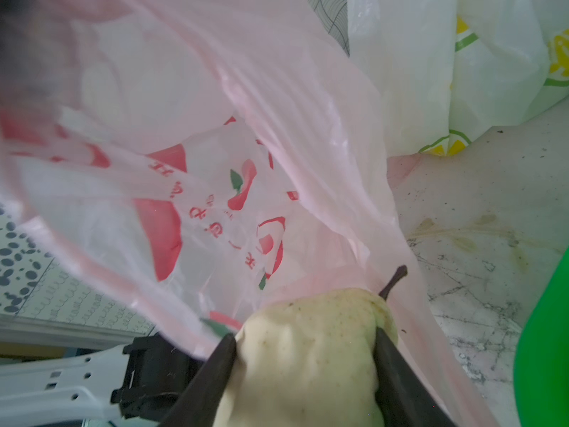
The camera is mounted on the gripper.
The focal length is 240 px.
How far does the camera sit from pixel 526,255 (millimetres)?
Around 200 mm
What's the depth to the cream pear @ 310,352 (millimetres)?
Around 74 mm
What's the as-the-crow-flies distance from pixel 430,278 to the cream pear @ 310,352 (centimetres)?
Around 23.0 cm
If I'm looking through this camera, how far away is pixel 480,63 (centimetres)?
Around 19.4 cm
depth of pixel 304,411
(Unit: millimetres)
Around 66 mm
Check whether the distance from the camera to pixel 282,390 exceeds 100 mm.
Nope
